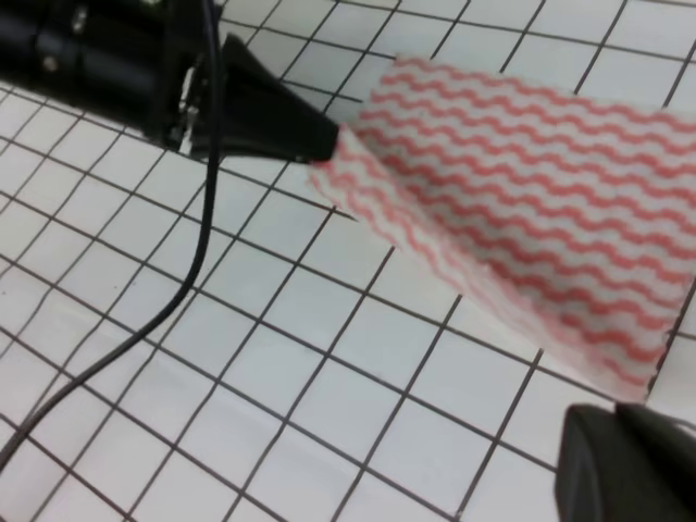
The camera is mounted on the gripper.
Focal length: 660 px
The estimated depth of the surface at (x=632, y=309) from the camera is 305 mm.
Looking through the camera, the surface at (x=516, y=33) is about 412 mm away.
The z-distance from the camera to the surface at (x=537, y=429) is 292 mm.
